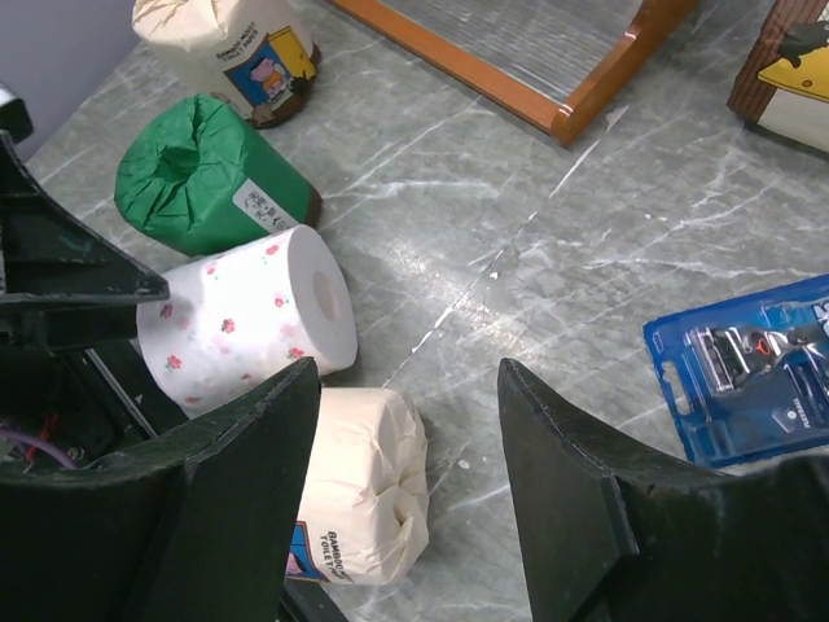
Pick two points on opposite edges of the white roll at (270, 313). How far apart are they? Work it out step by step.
Real size ≈ 14.8 cm
Edge pixels: (144, 356), (347, 288)
Size in the image = √((347 - 144)² + (356 - 288)²) = 214 px
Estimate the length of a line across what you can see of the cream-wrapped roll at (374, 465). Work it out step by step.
Real size ≈ 10.6 cm
Edge pixels: (351, 583), (390, 390)
Size in the image = √((390 - 351)² + (583 - 390)²) = 197 px
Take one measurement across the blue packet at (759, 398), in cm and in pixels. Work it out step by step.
Real size ≈ 10.2 cm
Edge pixels: (734, 299), (774, 455)
Size in the image = √((774 - 734)² + (455 - 299)²) = 161 px
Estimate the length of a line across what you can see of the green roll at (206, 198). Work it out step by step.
Real size ≈ 10.3 cm
Edge pixels: (164, 243), (264, 140)
Size in the image = √((264 - 164)² + (243 - 140)²) = 144 px
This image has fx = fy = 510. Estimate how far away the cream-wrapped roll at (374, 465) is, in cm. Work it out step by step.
Distance from the camera = focal length × real size / size in the image = 510 × 10.6 / 197 = 27.4 cm
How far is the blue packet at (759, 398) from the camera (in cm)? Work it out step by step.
Distance from the camera = focal length × real size / size in the image = 510 × 10.2 / 161 = 32.3 cm
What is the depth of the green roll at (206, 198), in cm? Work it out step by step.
Distance from the camera = focal length × real size / size in the image = 510 × 10.3 / 144 = 36.5 cm
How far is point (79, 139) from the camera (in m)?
0.565
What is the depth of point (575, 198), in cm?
39.6
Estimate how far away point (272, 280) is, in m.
0.318
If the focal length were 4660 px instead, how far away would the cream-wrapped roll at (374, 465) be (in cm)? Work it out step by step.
Distance from the camera = focal length × real size / size in the image = 4660 × 10.6 / 197 = 250.7 cm
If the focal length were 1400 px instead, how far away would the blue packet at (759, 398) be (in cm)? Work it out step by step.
Distance from the camera = focal length × real size / size in the image = 1400 × 10.2 / 161 = 88.7 cm
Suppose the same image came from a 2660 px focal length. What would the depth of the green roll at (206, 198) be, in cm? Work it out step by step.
Distance from the camera = focal length × real size / size in the image = 2660 × 10.3 / 144 = 190.3 cm
